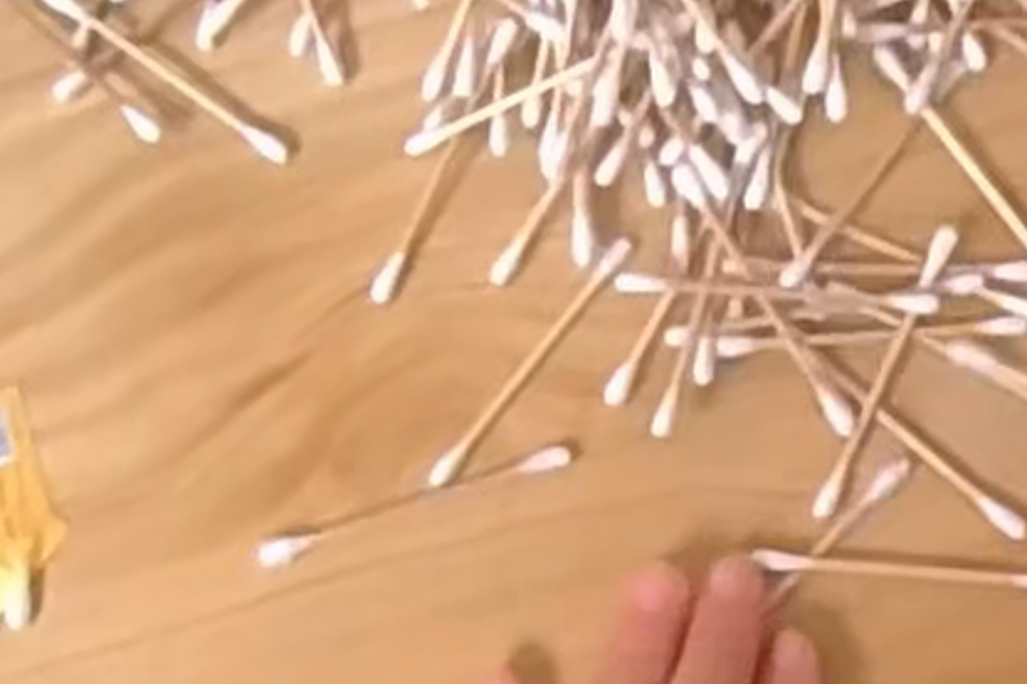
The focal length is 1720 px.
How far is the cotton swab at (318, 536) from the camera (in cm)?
38.8
